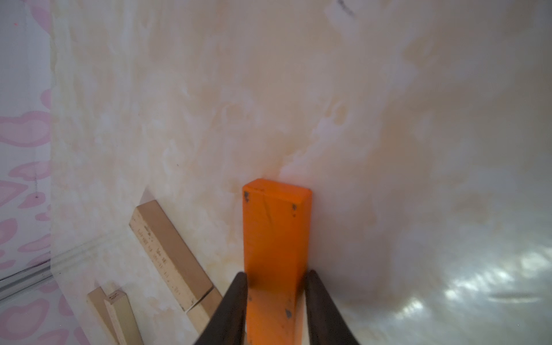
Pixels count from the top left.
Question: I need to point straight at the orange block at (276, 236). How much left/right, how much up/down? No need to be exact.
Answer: right 1 millimeter / up 30 millimeters

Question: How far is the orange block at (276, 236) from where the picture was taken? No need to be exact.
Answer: approx. 81 millimeters

